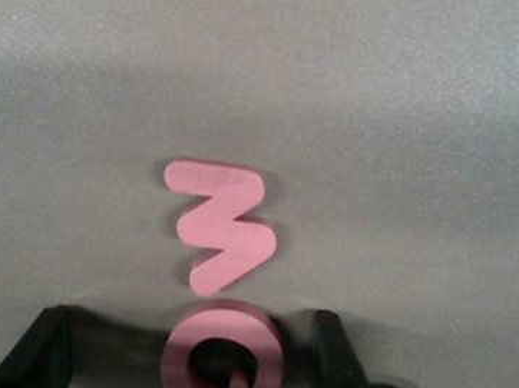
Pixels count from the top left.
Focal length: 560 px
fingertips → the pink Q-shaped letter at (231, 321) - 3.0 cm
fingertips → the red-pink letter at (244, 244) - 4.5 cm
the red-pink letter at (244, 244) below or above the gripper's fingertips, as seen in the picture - above
